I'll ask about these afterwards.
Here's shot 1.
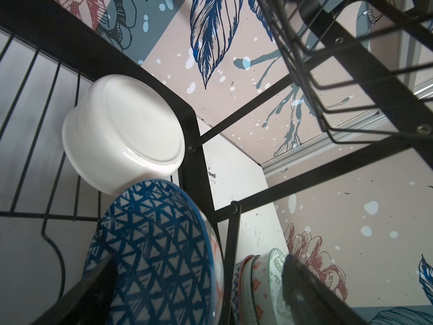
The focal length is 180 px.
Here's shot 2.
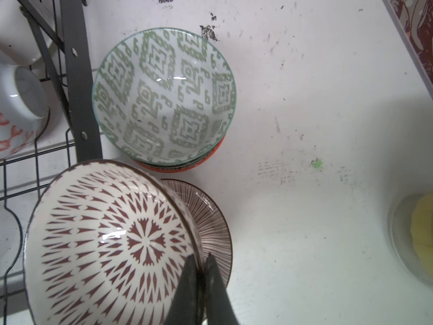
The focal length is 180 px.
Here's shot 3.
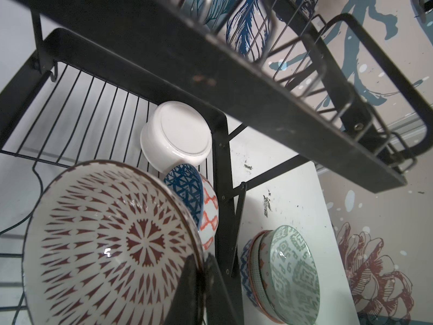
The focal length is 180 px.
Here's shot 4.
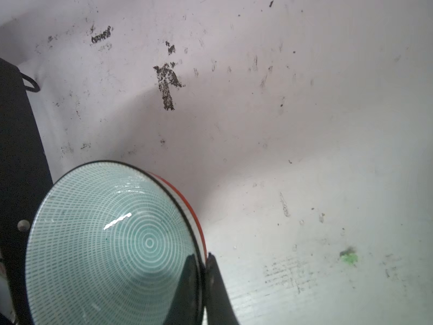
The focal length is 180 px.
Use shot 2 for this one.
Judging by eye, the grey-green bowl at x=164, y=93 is 19.5 centimetres from the camera.
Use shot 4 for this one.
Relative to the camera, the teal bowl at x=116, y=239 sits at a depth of 13.0 centimetres.
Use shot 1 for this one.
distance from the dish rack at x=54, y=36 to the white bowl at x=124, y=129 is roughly 12.2 centimetres
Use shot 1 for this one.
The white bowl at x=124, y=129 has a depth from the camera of 14.0 centimetres.
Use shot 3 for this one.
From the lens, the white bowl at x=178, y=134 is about 25.4 centimetres away.
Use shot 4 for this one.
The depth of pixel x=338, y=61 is 18.2 centimetres.
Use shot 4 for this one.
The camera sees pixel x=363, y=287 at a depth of 17.1 centimetres.
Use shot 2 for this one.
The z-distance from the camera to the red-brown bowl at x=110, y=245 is 13.3 centimetres.
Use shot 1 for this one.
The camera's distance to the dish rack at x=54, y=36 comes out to 16.0 centimetres.
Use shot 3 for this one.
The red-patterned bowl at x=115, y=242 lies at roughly 13.4 centimetres from the camera.
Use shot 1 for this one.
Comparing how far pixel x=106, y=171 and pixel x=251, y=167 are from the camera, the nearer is pixel x=106, y=171.
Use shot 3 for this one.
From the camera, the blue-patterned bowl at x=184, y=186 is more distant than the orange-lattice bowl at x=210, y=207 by 3.9 centimetres.
